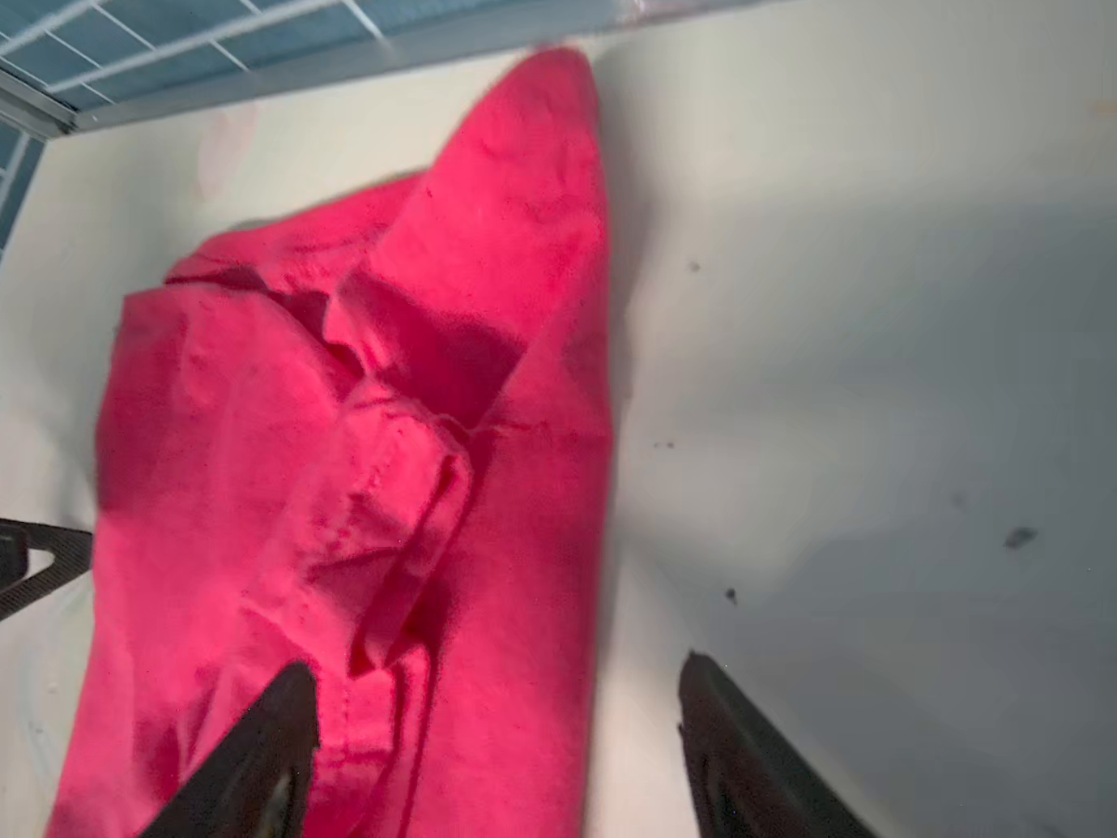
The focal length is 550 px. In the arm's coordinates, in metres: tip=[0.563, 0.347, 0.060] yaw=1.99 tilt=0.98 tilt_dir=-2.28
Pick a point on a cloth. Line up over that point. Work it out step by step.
Cloth: pixel (353, 427)
Spot straight below the gripper: (553, 667)
Error right in the image ≈ -0.036 m
Error up in the image ≈ 0.049 m
Image right, in the arm's axes = (cos(yaw), sin(yaw)) = (cos(1.99), sin(1.99)) = (-0.407, 0.913)
Image up, in the arm's axes = (-sin(yaw), cos(yaw)) = (-0.913, -0.407)
Move = error right * image right + error up * image up = -0.036 * (-0.407, 0.913) + 0.049 * (-0.913, -0.407) = (-0.030, -0.053) m
Target = tip + move = (0.563, 0.347) + (-0.030, -0.053) = (0.533, 0.294) m
Distance to move = sqrt((-0.030)^2 + (-0.053)^2) = 0.061 m
Lined up already (within 0.02 m)? 0.061 >= 0.02, so no
